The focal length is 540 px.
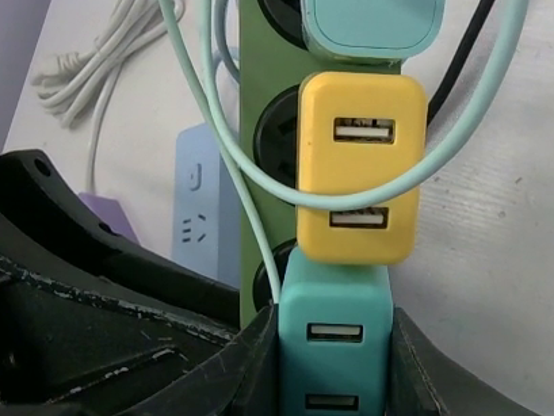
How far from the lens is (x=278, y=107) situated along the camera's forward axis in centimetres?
15.0

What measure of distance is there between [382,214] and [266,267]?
0.053m

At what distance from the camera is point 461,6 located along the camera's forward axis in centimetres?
30.0

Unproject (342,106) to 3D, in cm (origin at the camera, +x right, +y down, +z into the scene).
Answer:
(1.3, -2.1, 11.1)

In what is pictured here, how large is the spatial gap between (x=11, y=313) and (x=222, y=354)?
0.278ft

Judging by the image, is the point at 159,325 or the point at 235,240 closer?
the point at 159,325

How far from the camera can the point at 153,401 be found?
8.4cm

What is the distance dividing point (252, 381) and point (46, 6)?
65.9 centimetres

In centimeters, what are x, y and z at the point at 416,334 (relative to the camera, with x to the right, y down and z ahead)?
(3.1, 2.8, 11.5)

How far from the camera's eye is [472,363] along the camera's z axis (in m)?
0.251

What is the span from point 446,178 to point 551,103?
6.4 cm

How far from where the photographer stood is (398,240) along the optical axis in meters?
0.117

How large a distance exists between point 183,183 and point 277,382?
0.840 ft

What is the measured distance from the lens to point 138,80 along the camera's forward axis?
0.483 m

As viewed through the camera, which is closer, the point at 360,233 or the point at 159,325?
the point at 360,233

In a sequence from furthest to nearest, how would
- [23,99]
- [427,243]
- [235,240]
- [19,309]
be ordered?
[23,99]
[235,240]
[427,243]
[19,309]

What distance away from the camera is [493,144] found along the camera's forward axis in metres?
0.270

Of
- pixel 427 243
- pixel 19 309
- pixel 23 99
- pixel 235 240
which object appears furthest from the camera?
pixel 23 99

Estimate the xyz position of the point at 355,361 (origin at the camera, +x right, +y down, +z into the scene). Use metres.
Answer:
(0.018, 0.036, 0.121)

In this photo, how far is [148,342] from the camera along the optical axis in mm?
163

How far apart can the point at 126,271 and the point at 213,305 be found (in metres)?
0.033

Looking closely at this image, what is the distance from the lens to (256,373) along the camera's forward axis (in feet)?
0.330

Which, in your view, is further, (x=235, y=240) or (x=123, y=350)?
(x=235, y=240)
